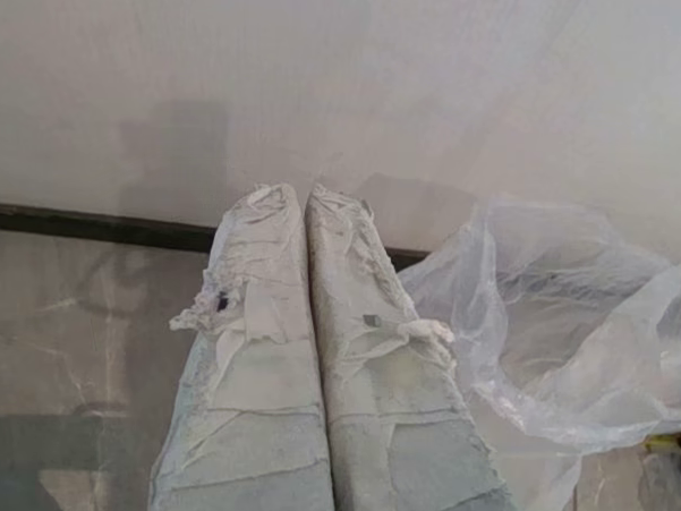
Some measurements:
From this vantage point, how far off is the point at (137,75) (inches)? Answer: The point at (137,75) sits about 18.4 in away.
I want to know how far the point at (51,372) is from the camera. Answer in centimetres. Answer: It's about 67.9 cm away.
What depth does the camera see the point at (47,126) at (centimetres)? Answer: Around 53.9 cm.
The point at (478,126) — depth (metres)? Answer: It's roughly 0.505 m from the lens.
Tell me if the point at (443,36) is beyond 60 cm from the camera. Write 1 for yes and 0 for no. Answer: 0
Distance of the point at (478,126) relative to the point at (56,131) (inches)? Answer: Roughly 12.4 in.
